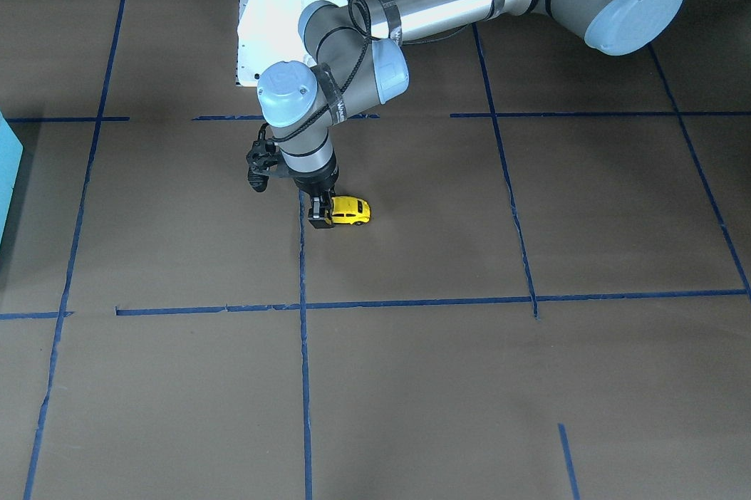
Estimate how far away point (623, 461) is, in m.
0.756
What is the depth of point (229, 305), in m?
0.827
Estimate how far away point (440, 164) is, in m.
0.966
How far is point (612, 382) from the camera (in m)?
0.807
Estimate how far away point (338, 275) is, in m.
0.856
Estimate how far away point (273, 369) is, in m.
0.788
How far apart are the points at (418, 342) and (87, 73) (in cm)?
85.5
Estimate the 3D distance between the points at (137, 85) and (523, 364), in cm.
91.1
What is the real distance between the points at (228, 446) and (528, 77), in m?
0.940
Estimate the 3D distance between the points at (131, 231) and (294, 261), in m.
0.296
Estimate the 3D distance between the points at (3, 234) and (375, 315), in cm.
66.2
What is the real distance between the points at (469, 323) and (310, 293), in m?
0.277
